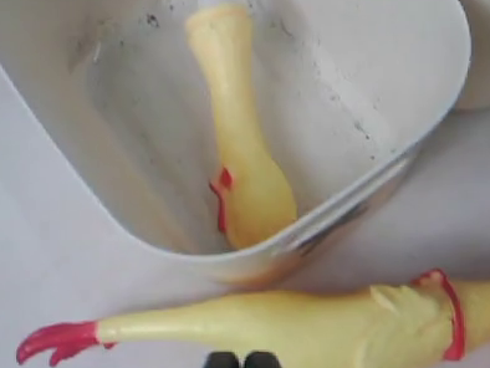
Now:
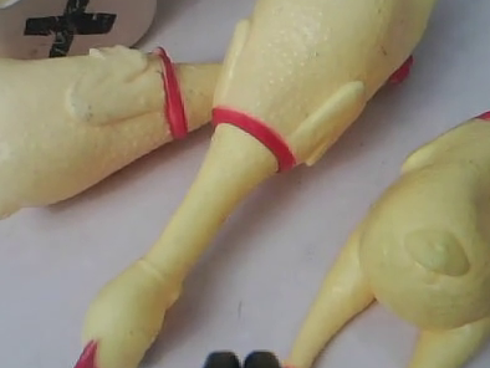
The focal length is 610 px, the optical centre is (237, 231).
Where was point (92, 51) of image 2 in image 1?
[379, 297]
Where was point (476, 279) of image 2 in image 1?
out of view
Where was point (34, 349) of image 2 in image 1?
out of view
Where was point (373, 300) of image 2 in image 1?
out of view
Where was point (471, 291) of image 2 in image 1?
out of view
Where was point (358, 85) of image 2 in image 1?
out of view
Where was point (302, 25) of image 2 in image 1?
out of view
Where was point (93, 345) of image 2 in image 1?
out of view
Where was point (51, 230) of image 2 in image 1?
out of view
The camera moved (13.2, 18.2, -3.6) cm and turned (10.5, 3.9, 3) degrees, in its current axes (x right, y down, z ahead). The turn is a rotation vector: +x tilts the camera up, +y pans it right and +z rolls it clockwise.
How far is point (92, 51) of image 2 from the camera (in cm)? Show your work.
In image 1: (379, 297)
Lens distortion: small
Corrected for the turn = (379, 297) rotated by (-10.5, -3.9, -3) degrees = (346, 405)
Parallax in y = 405 − 51 = 354 px
Pixels from centre = 405 − 231 = 174 px
Depth = (focal length × move down − pixels from centre × move ahead) / parallax = (610 × 18.2 − 174 × (-3.6)) / 354 = (11102 − (-626.4)) / 354 = 11728.4 / 354 = 33.1 cm
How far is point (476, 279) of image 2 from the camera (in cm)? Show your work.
In image 1: out of view, so can't triangulate
Depth by eye ≈ 28.1 cm
